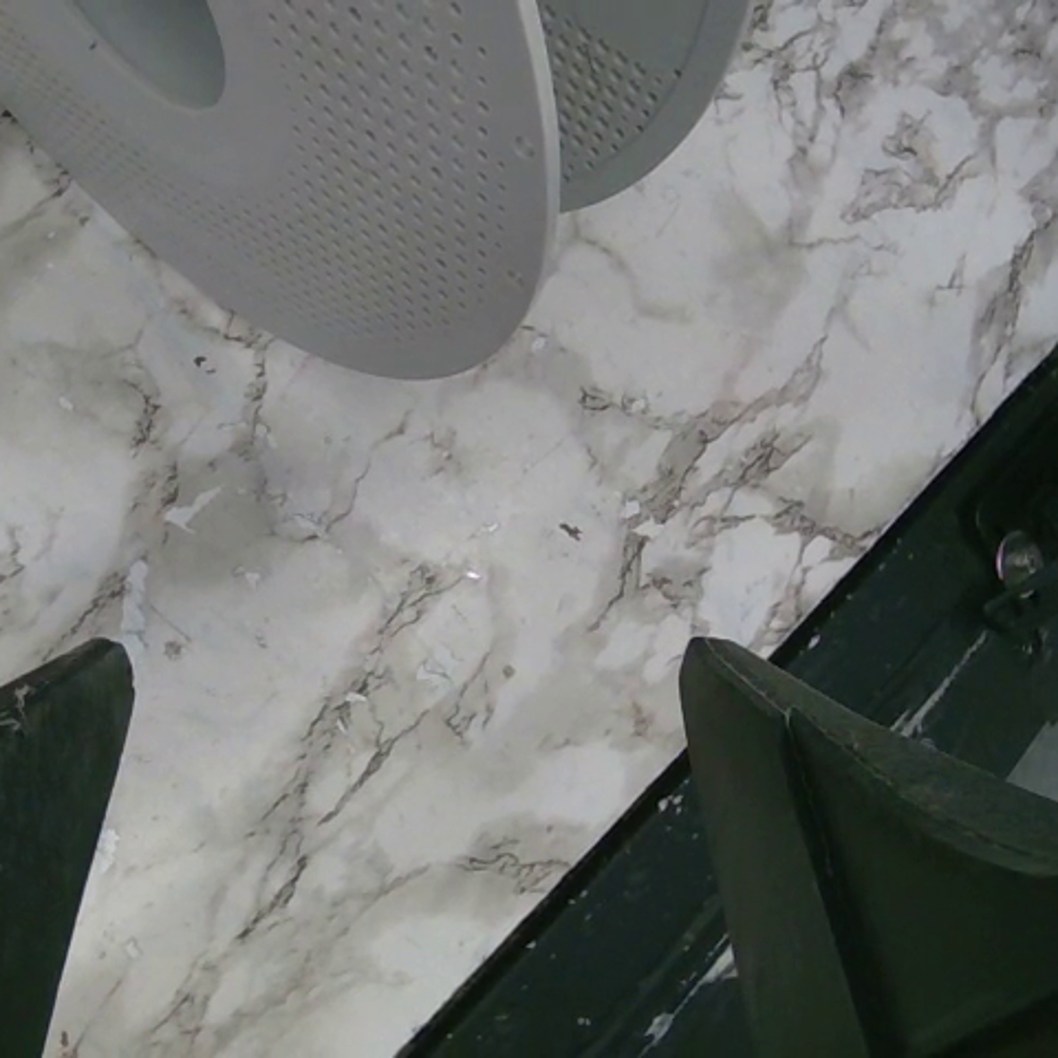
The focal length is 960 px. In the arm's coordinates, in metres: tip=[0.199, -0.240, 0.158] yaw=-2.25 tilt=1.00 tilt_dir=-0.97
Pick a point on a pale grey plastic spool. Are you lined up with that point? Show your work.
Pale grey plastic spool: pixel (307, 142)
Where the gripper would land if lowered vertically: (219, 635)
Gap right in the image ≈ -0.011 m, after correcting for the viewing angle (in raw pixels, the point is right of the landing spot)
Gap up in the image ≈ 0.093 m
Image right, in the arm's axes = (cos(yaw), sin(yaw)) = (cos(-2.25), sin(-2.25)) = (-0.628, -0.778)
Image up, in the arm's axes = (-sin(yaw), cos(yaw)) = (0.778, -0.628)
Move = gap right × image right + gap up × image up = -0.011 × (-0.628, -0.778) + 0.093 × (0.778, -0.628) = (0.079, -0.050) m
New position = tip + move = (0.199, -0.240) + (0.079, -0.050) = (0.278, -0.290) m
Distance to move = √(0.079² + (-0.050)²) = 0.093 m
Lined up (within 0.02 m)? 0.093 ≥ 0.02, so no
